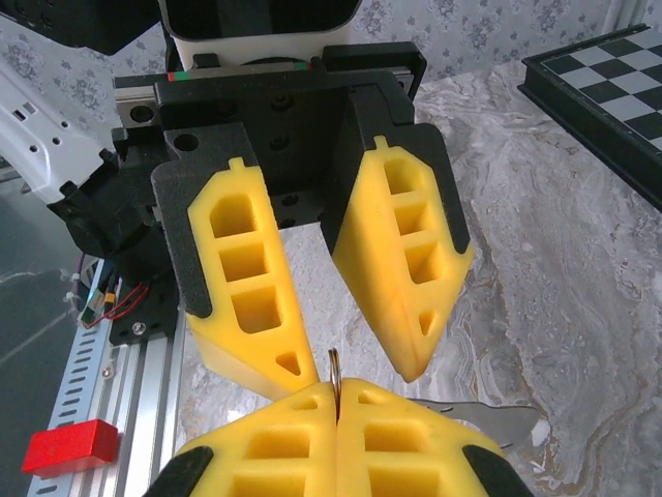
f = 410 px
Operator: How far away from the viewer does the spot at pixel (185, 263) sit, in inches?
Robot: 3.7in
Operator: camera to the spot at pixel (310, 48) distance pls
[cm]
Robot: 13.0cm
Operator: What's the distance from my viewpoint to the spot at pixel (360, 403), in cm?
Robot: 8.1cm
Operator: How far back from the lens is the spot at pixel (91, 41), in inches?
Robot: 7.0in
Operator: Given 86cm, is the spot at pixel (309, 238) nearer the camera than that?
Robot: yes
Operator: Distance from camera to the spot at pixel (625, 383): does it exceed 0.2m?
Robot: yes
